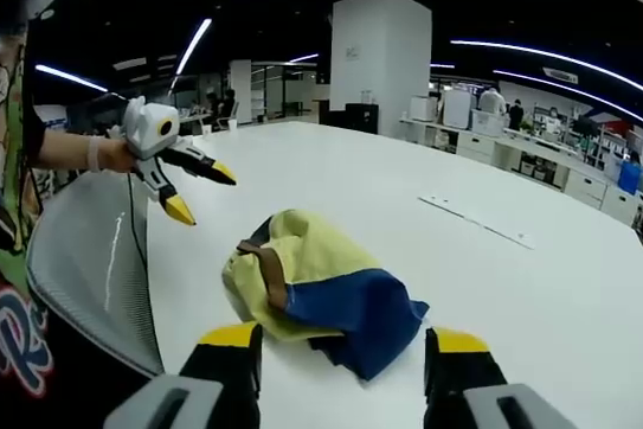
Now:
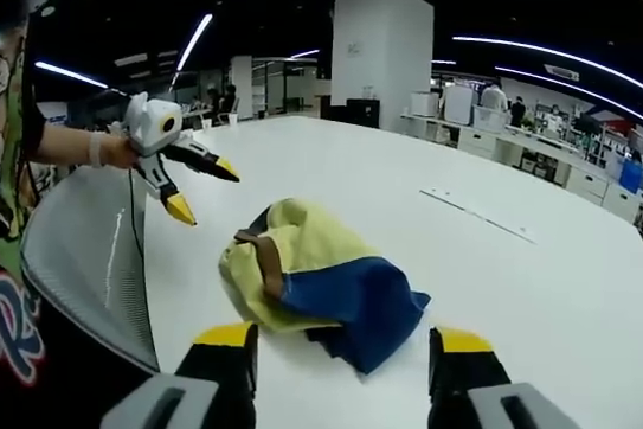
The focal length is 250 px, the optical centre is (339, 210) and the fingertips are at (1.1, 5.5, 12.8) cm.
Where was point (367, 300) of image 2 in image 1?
[368, 310]
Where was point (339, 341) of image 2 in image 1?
[341, 350]
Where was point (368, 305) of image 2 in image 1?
[369, 315]
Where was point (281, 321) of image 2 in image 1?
[285, 331]
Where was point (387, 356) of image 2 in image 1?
[388, 363]
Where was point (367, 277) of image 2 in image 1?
[368, 288]
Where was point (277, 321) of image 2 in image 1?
[282, 331]
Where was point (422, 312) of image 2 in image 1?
[420, 321]
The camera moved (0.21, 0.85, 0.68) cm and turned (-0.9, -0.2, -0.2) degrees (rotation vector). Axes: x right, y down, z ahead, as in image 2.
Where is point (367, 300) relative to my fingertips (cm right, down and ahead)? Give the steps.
Match in image 1: (368, 310)
Lens distortion: small
With the camera's turn undone = (368, 310) rotated by (0.9, 0.2, 0.2) degrees = (368, 306)
Shift in y = 306 - 300 = 6 px, too small to triangulate
Depth by eye ~ 20.3 cm
Right of the camera ~ 2.3 cm
Down from the camera ~ 7.6 cm
From the fingertips = (right, down, depth) - fingertips = (2.3, 7.6, 20.3) - (1.1, 5.5, 12.8) = (1.2, 2.1, 7.5) cm
Between the fingers? no
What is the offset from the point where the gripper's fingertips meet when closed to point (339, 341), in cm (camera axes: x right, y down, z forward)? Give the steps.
Match in image 1: (341, 350)
Lens distortion: too large to triangulate
Depth by eye ~ 20.1 cm
Right of the camera ~ -0.1 cm
Down from the camera ~ 11.6 cm
From the fingertips = (right, down, depth) - fingertips = (-0.1, 11.6, 20.1) - (1.1, 5.5, 12.8) = (-1.2, 6.1, 7.3) cm
Between the fingers? no
